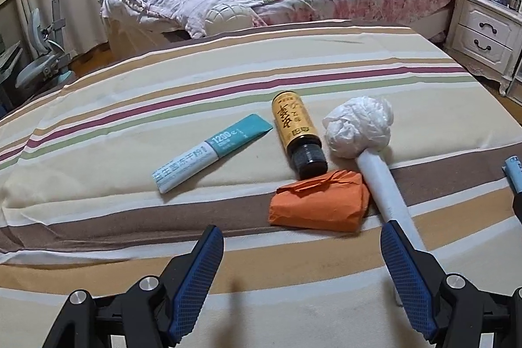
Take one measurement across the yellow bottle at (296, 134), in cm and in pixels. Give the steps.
True size ≈ 2.4 cm
Edges: (280, 141), (315, 128)
Size in pixels = √((315 - 280)² + (141 - 128)²) = 37 px
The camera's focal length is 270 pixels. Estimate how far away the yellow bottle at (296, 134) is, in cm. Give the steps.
Depth = focal length × true size / size in pixels = 270 × 2.4 / 37 = 17.5 cm
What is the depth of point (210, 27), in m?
0.415
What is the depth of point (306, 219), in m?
0.142
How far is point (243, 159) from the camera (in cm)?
18.0
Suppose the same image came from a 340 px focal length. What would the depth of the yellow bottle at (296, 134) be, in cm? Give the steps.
Depth = focal length × true size / size in pixels = 340 × 2.4 / 37 = 22.1 cm
